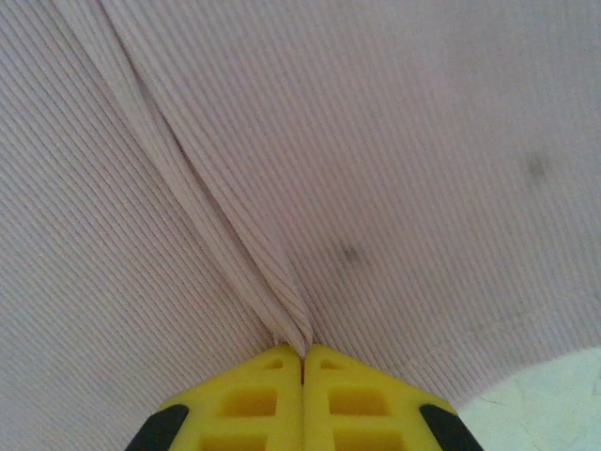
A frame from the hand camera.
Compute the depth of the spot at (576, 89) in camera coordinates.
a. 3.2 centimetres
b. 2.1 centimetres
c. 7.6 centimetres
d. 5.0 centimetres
c. 7.6 centimetres

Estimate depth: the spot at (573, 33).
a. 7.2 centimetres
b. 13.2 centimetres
a. 7.2 centimetres

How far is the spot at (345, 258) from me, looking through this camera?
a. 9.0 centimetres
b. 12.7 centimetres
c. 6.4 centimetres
a. 9.0 centimetres

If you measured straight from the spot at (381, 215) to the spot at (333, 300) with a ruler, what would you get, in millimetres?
24 millimetres

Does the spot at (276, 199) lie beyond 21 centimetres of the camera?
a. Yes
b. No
b. No

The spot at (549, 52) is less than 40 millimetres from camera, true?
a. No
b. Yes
a. No

